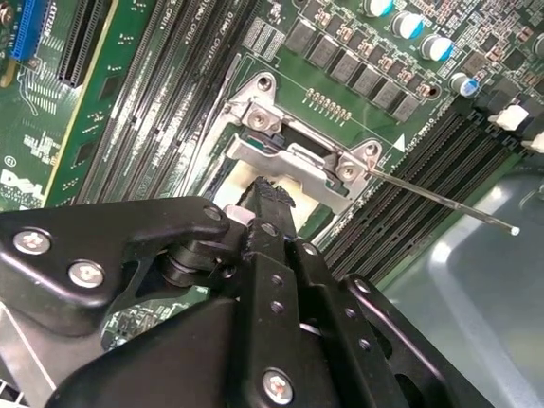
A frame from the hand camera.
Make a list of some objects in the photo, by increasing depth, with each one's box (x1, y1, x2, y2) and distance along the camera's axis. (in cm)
- silver cylindrical capacitor: [391, 11, 424, 40]; 13.1 cm
- black memory slot: [57, 0, 112, 88]; 13.4 cm
- silver cylindrical capacitor: [420, 34, 454, 62]; 13.5 cm
- silver cylindrical capacitor: [449, 73, 480, 98]; 14.2 cm
- black memory slot: [325, 100, 521, 282]; 16.5 cm
- green circuit board: [102, 287, 209, 349]; 23.0 cm

